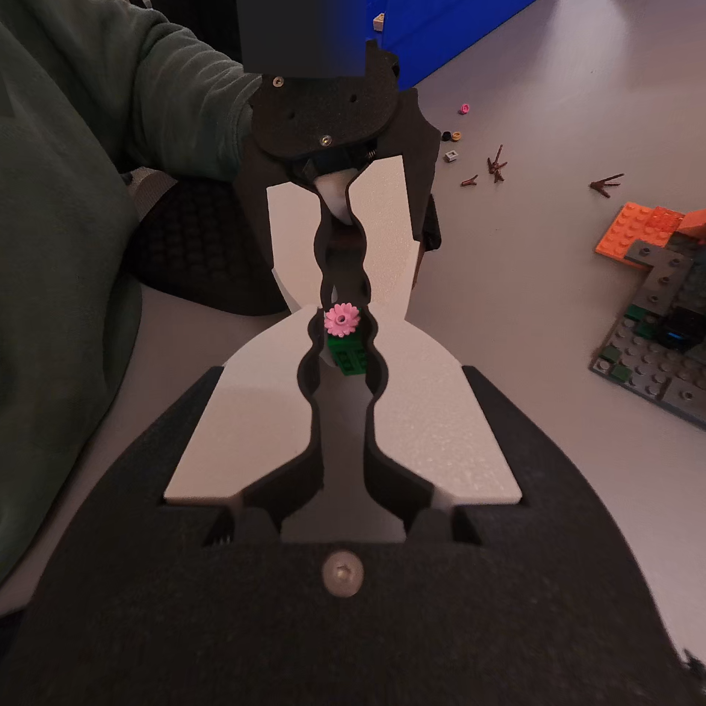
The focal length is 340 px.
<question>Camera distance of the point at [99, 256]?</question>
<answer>22.9 cm or so.</answer>
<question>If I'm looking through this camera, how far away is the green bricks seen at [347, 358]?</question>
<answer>It's roughly 15.4 cm from the lens.</answer>
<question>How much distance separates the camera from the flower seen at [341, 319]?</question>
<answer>14.1 cm, roughly.</answer>
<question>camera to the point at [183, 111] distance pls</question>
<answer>Somewhere near 27.5 cm.</answer>
